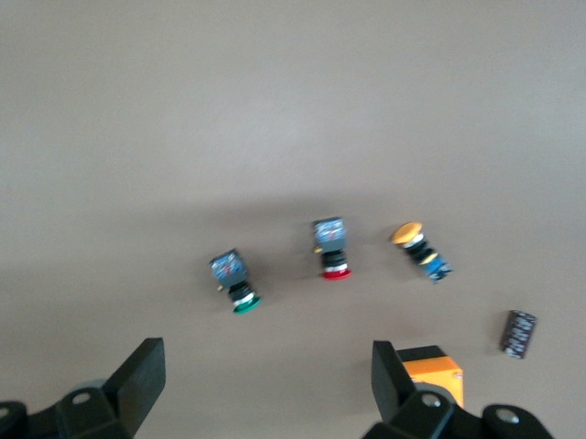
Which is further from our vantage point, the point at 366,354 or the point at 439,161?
the point at 366,354

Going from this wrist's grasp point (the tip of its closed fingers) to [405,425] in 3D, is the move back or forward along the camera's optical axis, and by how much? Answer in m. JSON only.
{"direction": "back", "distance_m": 0.070}

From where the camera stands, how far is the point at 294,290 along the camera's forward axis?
48.4 cm

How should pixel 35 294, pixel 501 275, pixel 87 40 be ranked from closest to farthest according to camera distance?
pixel 87 40
pixel 35 294
pixel 501 275

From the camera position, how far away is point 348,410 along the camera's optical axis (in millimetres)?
519

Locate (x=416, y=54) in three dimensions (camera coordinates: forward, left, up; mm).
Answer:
(445, -153, 211)

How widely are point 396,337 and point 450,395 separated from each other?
97mm

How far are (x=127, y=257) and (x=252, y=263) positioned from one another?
16.2 centimetres

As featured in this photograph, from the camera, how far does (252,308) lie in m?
0.46

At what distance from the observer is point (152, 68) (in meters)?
0.43

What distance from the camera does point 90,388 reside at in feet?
0.37

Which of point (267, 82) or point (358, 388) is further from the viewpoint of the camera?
point (358, 388)

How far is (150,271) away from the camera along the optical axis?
0.47 metres

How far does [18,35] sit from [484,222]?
629mm

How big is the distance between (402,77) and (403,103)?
0.108 ft

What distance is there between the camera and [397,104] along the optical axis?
45.4cm

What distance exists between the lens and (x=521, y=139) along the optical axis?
47.2cm

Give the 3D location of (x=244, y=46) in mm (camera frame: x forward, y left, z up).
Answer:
(430, 63, 213)

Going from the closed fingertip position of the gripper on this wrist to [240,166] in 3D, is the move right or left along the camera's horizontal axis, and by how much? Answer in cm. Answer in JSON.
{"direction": "left", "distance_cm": 5.9}

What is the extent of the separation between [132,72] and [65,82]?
0.08 meters

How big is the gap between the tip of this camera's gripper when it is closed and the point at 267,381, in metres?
0.38

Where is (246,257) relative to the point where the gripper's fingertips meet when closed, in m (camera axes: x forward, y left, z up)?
(0.309, 0.054, 0.011)

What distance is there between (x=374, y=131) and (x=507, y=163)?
0.19 m

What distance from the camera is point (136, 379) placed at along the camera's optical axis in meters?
0.12

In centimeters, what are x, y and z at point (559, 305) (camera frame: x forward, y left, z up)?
(51.6, -38.9, -12.5)

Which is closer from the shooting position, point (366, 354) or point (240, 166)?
point (240, 166)

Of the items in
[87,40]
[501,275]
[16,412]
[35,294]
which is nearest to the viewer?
[16,412]
